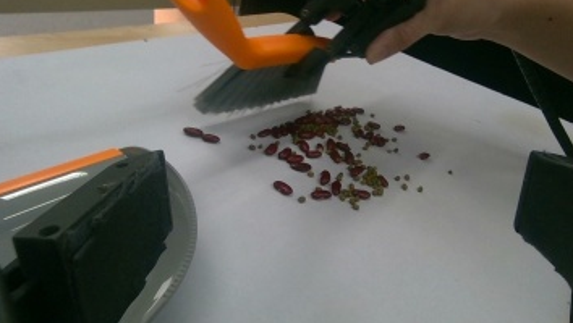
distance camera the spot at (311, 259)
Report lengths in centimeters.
Roughly 22.0 centimeters.
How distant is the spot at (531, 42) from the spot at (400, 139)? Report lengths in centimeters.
The distance is about 14.3 centimeters.
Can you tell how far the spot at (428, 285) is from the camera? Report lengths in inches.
Roughly 8.6 inches from the viewpoint.
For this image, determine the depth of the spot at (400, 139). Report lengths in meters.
Depth: 0.364 meters.
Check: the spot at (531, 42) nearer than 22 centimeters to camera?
Nope.
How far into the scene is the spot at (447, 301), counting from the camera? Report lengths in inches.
It's about 8.3 inches away.
